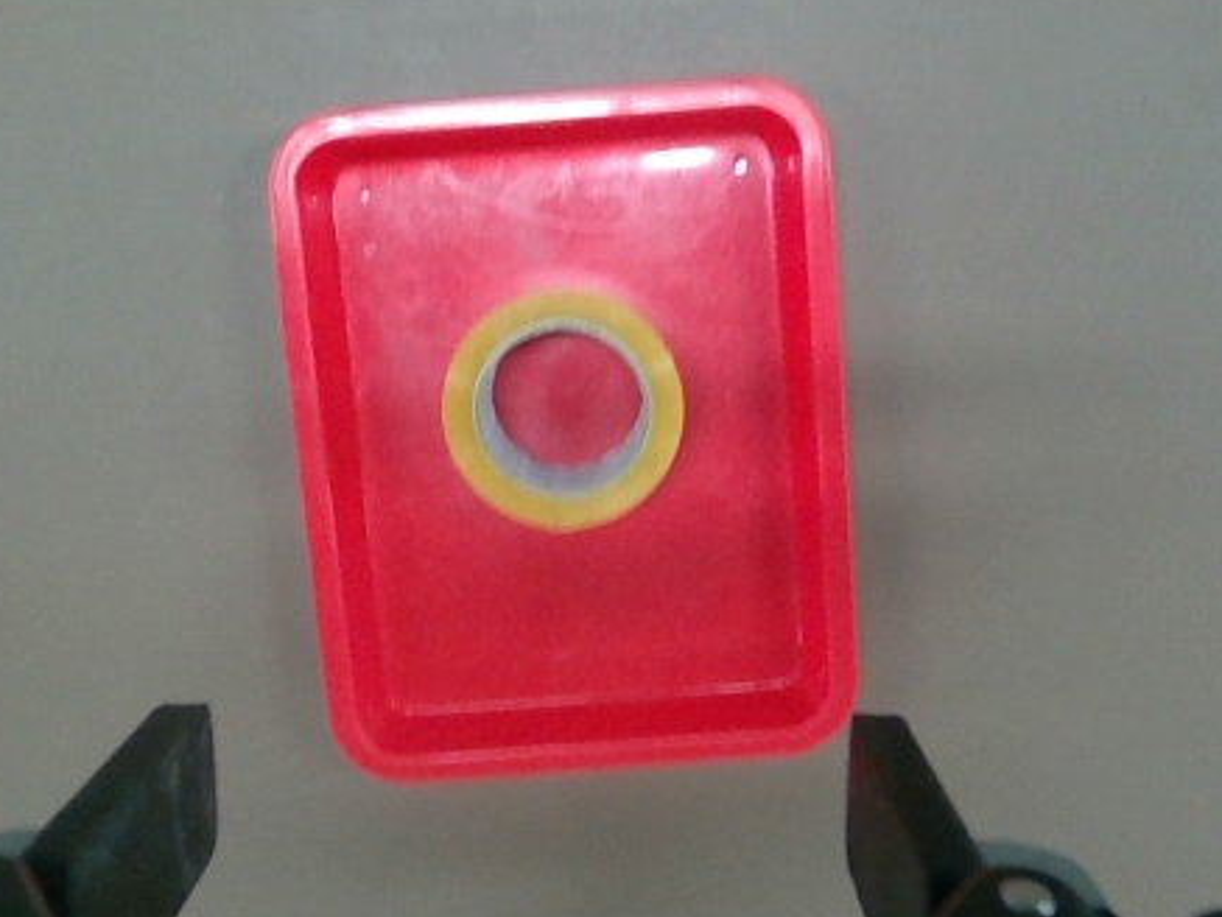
For the tray at pixel (387, 624) to come late in a sideways sweep across the picture, which side should the sweep start on, left or right?

Right

If the left and right halves of the photo were swapped, would the part of the tray at pixel (387, 624) end up in the left half?

No

